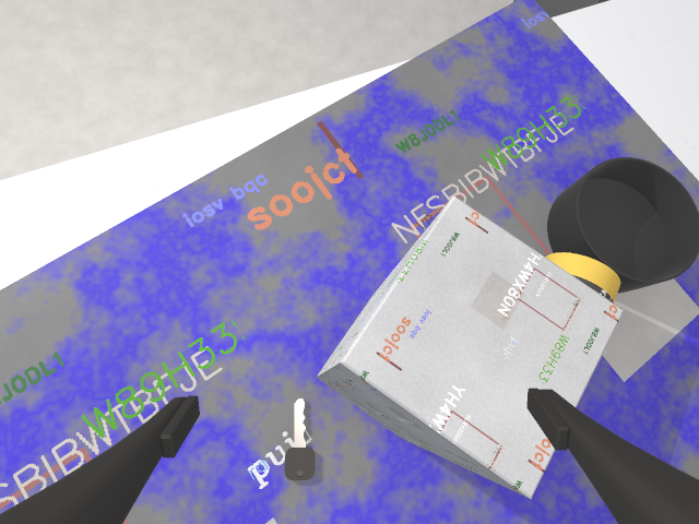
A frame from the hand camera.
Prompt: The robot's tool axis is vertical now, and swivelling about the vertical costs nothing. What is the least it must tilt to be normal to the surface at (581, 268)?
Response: Around 25 deg

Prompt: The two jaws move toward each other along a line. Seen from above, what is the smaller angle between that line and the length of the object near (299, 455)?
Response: Around 90 deg

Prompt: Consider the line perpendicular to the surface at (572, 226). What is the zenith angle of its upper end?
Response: Around 90 deg

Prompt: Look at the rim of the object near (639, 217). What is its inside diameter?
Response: Around 9 centimeters

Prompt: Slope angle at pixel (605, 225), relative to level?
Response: Around 0 deg

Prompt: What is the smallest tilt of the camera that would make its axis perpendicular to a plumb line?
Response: Around 73 deg

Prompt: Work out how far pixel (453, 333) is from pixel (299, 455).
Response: Around 18 centimeters

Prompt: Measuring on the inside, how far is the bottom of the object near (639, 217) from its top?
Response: Around 3 centimeters

